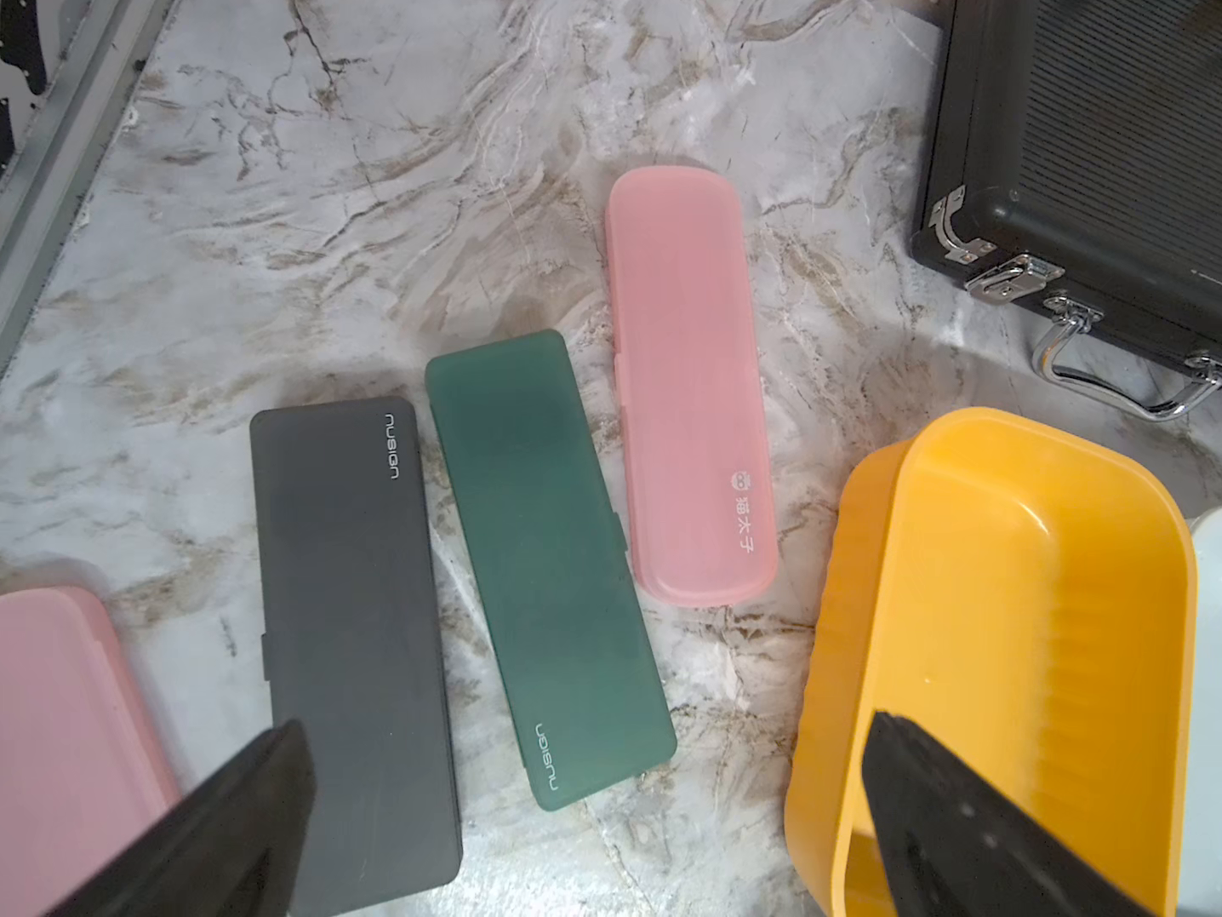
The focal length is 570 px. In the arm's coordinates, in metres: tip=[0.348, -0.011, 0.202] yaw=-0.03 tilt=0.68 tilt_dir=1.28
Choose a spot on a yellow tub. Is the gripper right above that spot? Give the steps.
Yellow tub: pixel (1014, 549)
Going straight down, the gripper lands at: (511, 619)
Error right in the image ≈ 0.292 m
Error up in the image ≈ 0.029 m
Image right, in the arm's axes = (cos(yaw), sin(yaw)) = (cos(-0.03), sin(-0.03)) = (1.000, -0.030)
Image up, in the arm's axes = (-sin(yaw), cos(yaw)) = (0.030, 1.000)
Move = error right * image right + error up * image up = 0.292 * (1.000, -0.030) + 0.029 * (0.030, 1.000) = (0.293, 0.020) m
New position = tip + move = (0.348, -0.011) + (0.293, 0.020) = (0.641, 0.009) m
Length of the move = sqrt(0.293^2 + 0.020^2) = 0.294 m
Lined up (within 0.02 m)? 0.294 >= 0.02, so no
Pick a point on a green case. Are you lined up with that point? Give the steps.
Green case: pixel (521, 457)
Going straight down, the gripper lands at: (511, 619)
Error right in the image ≈ 0.003 m
Error up in the image ≈ 0.069 m
Image right, in the arm's axes = (cos(yaw), sin(yaw)) = (cos(-0.03), sin(-0.03)) = (1.000, -0.030)
Image up, in the arm's axes = (-sin(yaw), cos(yaw)) = (0.030, 1.000)
Move = error right * image right + error up * image up = 0.003 * (1.000, -0.030) + 0.069 * (0.030, 1.000) = (0.005, 0.069) m
New position = tip + move = (0.348, -0.011) + (0.005, 0.069) = (0.353, 0.058) m
Length of the move = sqrt(0.005^2 + 0.069^2) = 0.069 m
Lined up (within 0.02 m)? 0.069 >= 0.02, so no
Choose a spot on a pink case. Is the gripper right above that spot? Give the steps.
Pink case: pixel (679, 280)
Going straight down, the gripper lands at: (511, 619)
Error right in the image ≈ 0.084 m
Error up in the image ≈ 0.159 m
Image right, in the arm's axes = (cos(yaw), sin(yaw)) = (cos(-0.03), sin(-0.03)) = (1.000, -0.030)
Image up, in the arm's axes = (-sin(yaw), cos(yaw)) = (0.030, 1.000)
Move = error right * image right + error up * image up = 0.084 * (1.000, -0.030) + 0.159 * (0.030, 1.000) = (0.089, 0.156) m
New position = tip + move = (0.348, -0.011) + (0.089, 0.156) = (0.437, 0.145) m
Length of the move = sqrt(0.089^2 + 0.156^2) = 0.180 m
Lined up (within 0.02 m)? 0.180 >= 0.02, so no
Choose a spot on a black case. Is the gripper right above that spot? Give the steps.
Black case: pixel (1167, 169)
Going straight down, the gripper lands at: (511, 619)
Error right in the image ≈ 0.351 m
Error up in the image ≈ 0.222 m
Image right, in the arm's axes = (cos(yaw), sin(yaw)) = (cos(-0.03), sin(-0.03)) = (1.000, -0.030)
Image up, in the arm's axes = (-sin(yaw), cos(yaw)) = (0.030, 1.000)
Move = error right * image right + error up * image up = 0.351 * (1.000, -0.030) + 0.222 * (0.030, 1.000) = (0.358, 0.211) m
New position = tip + move = (0.348, -0.011) + (0.358, 0.211) = (0.706, 0.200) m
Length of the move = sqrt(0.358^2 + 0.211^2) = 0.416 m
Lined up (within 0.02 m)? 0.416 >= 0.02, so no
